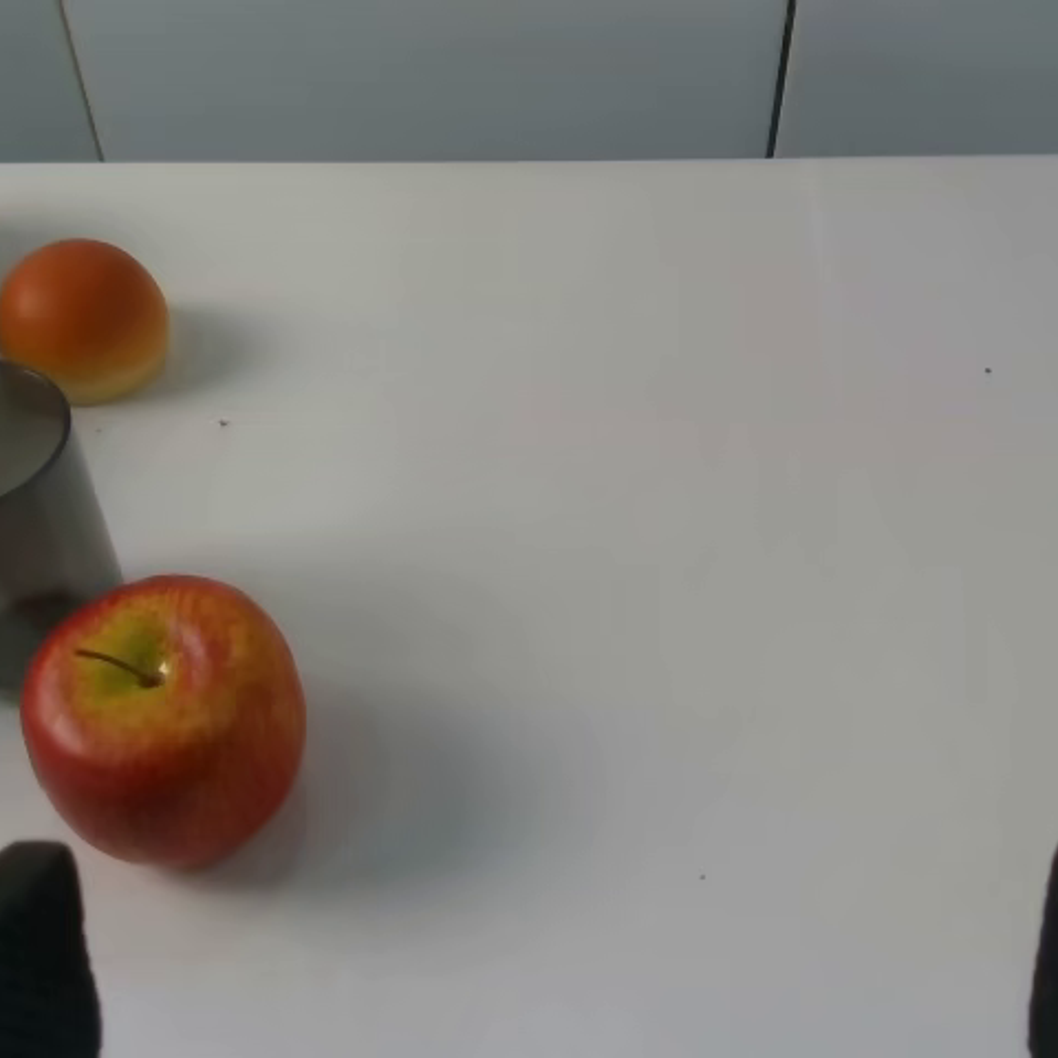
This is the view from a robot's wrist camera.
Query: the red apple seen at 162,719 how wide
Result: About 7.3cm
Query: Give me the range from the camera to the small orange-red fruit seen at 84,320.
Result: About 51.7cm
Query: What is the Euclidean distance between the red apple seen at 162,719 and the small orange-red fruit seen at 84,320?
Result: About 21.8cm
